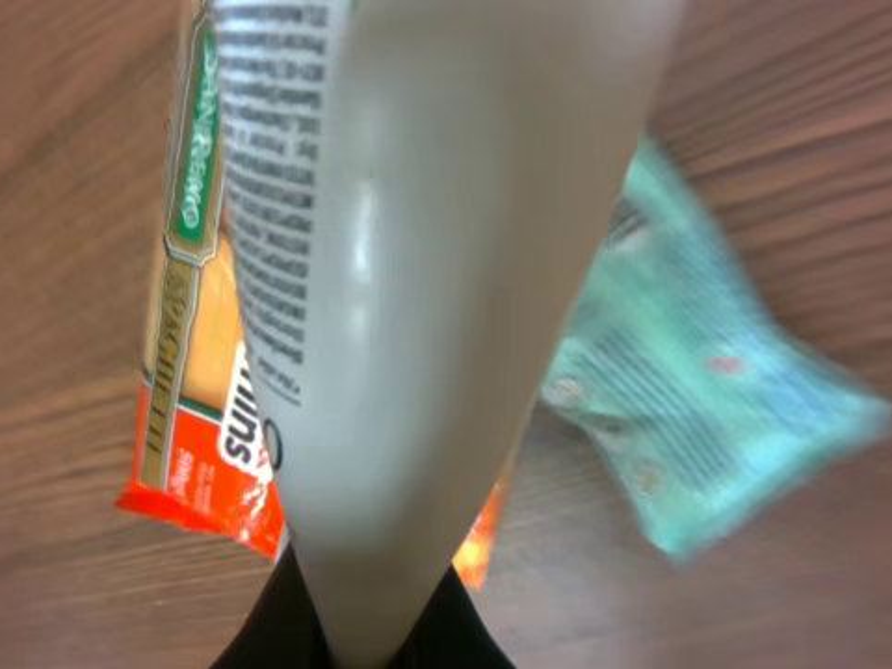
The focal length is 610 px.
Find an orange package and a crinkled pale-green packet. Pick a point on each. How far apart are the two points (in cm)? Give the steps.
Orange package: at (203, 484), depth ≈ 21.8 cm
Crinkled pale-green packet: at (714, 409), depth ≈ 18.5 cm
Offset in the image plane ≈ 16.9 cm
Depth offset = 21.8 − 18.5 = 3.3 cm
Total distance = √(offset in the image plane² + depth offset²) = √(16.9² + 3.3²) = 17.2 cm
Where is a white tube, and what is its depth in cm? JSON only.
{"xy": [430, 155], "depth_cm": 6.2}
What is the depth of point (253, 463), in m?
0.210
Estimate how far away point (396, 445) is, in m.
0.065
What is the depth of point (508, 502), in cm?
23.8
